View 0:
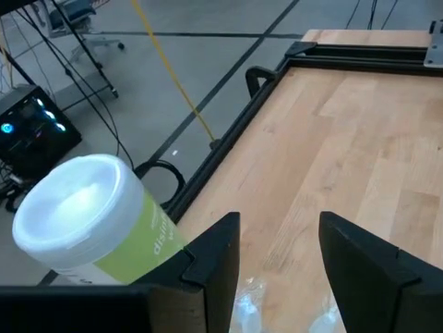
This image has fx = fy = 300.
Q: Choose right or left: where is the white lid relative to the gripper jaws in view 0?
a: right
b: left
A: b
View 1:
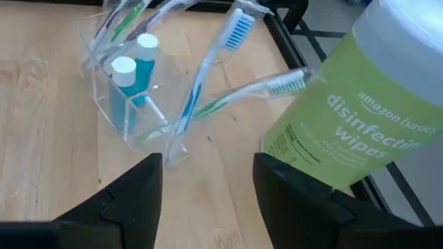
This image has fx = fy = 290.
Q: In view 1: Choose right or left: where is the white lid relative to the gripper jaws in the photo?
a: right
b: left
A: b
